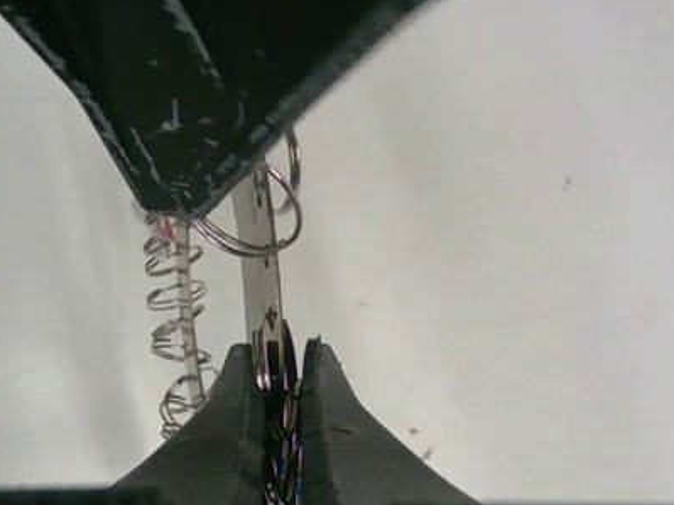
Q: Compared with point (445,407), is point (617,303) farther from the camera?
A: Yes
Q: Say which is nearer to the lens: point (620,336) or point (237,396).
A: Point (237,396), it seems.
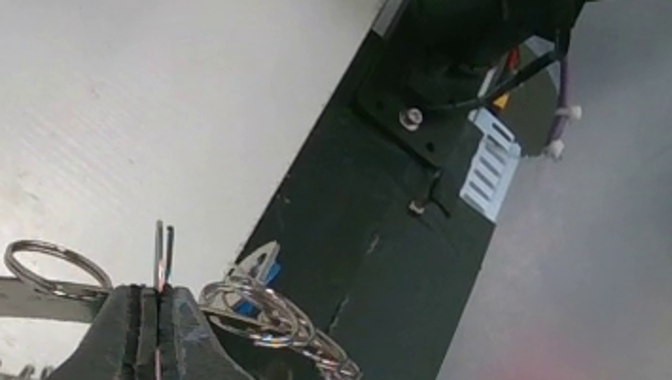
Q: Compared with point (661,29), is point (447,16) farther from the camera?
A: No
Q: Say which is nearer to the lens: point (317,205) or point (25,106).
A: Point (25,106), it seems.
